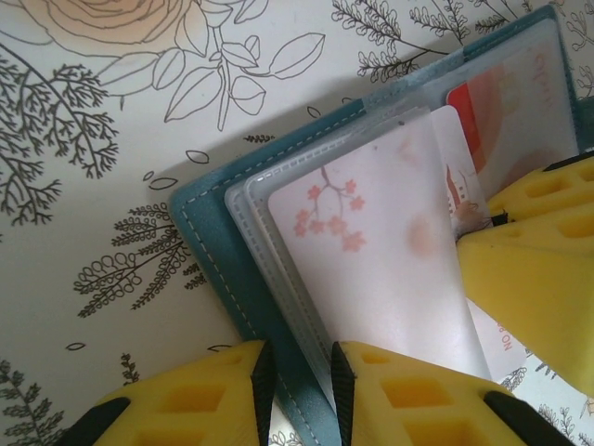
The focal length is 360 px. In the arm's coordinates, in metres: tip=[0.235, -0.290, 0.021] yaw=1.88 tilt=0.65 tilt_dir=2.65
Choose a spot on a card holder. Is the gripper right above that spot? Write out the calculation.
Card holder: at (209, 251)
Where the gripper would land: (307, 356)
Gap right in the picture ≈ -0.024 m
Gap up in the picture ≈ 0.028 m
Picture right, in the arm's axes = (cos(yaw), sin(yaw)) = (cos(1.88), sin(1.88)) = (-0.304, 0.953)
Picture up, in the arm's axes = (-sin(yaw), cos(yaw)) = (-0.953, -0.304)
Move = gap right * picture right + gap up * picture up = -0.024 * (-0.304, 0.953) + 0.028 * (-0.953, -0.304) = (-0.019, -0.031) m
Target = tip + move = (0.235, -0.290) + (-0.019, -0.031) = (0.216, -0.321) m
Length of the move = sqrt((-0.019)^2 + (-0.031)^2) = 0.036 m
Lined up (within 0.02 m)? 0.036 >= 0.02, so no
